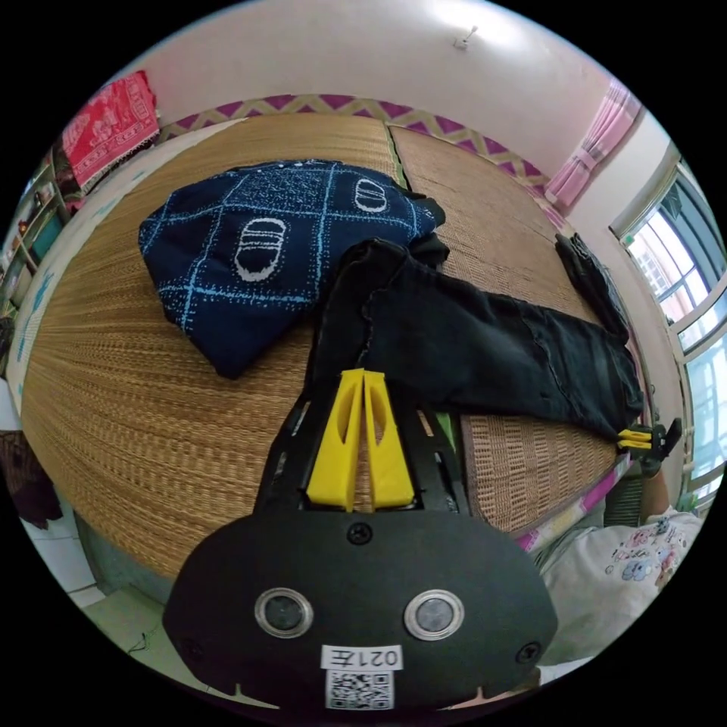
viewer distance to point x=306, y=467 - 2.7 in.
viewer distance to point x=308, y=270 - 7.4 in.
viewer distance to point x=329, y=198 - 8.7 in.
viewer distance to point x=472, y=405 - 9.3 in.
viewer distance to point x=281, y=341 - 8.4 in.
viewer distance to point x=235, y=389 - 7.4 in.
